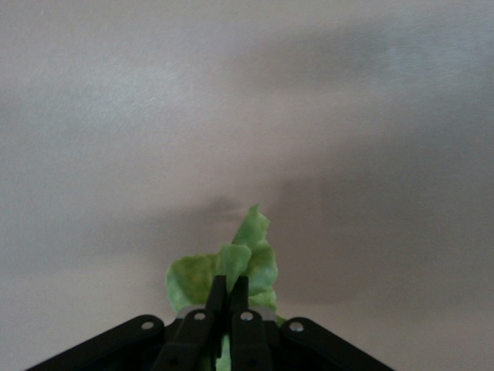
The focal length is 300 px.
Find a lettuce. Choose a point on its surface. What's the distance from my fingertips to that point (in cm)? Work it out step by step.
Where the fingertips would meet: at (230, 302), depth ≈ 16.4 cm
Lettuce: at (249, 256), depth ≈ 16.5 cm
Ahead = object depth − fingertip depth = 16.5 − 16.4 = 0.1 cm
Right of the fingertips ≈ 1.0 cm
Down from the fingertips ≈ -2.5 cm
Straight-line distance = √(ahead² + right² + down²) = √(0.1² + 1.0² + (-2.5)²) = 2.7 cm
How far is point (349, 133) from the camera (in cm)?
21.8
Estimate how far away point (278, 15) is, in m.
0.193
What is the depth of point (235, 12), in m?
0.193
